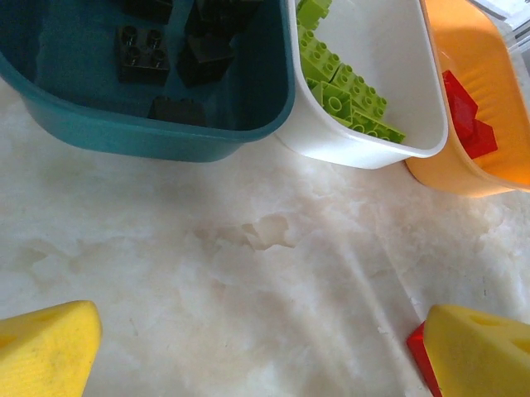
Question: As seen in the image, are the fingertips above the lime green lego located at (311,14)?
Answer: no

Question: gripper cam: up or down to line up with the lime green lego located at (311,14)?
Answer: up

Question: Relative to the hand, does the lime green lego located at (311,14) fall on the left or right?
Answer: right

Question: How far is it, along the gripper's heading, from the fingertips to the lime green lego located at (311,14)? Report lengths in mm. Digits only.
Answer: 292

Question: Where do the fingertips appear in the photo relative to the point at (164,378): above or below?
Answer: above

